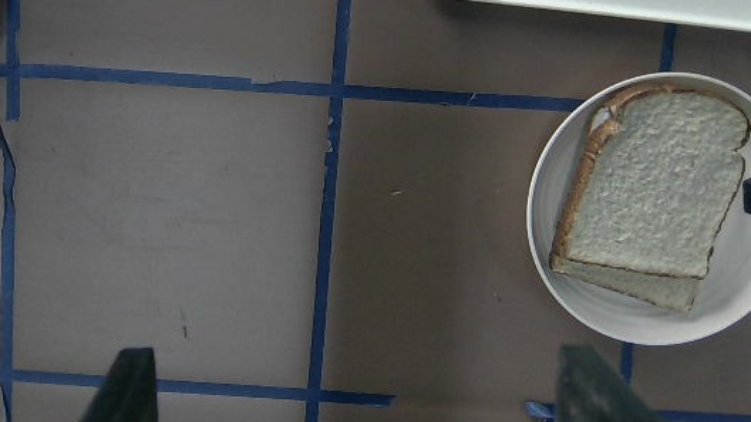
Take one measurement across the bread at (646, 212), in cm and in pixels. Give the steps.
Actual size: about 15.7 cm
Edge pixels: (620, 292), (687, 88)
Size in the image = sqrt((687 - 620)^2 + (292 - 88)^2) = 215 px
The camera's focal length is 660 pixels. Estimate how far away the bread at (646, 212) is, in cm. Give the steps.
Distance = focal length * actual size / size in the image = 660 * 15.7 / 215 = 48.2 cm
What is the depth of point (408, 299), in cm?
50.6
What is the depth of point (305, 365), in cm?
51.2
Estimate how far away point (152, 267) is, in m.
0.504
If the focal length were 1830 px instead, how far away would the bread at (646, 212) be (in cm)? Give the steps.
Distance = focal length * actual size / size in the image = 1830 * 15.7 / 215 = 133.6 cm
